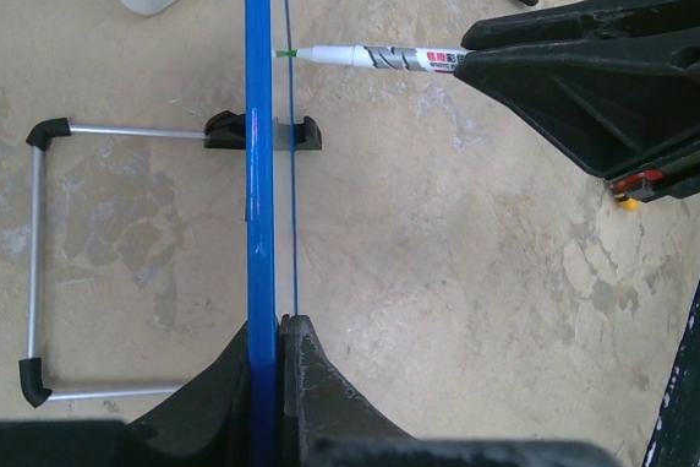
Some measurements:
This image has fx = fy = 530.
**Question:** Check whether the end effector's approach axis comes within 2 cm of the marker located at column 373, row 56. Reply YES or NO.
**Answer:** NO.

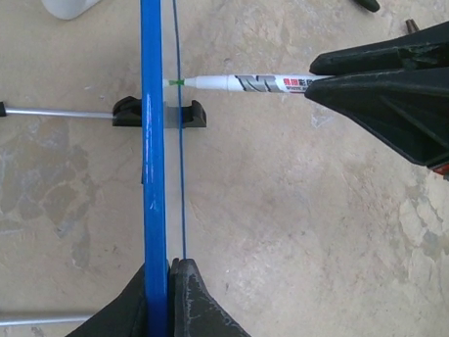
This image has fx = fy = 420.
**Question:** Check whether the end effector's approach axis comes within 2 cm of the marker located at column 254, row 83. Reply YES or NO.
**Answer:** NO.

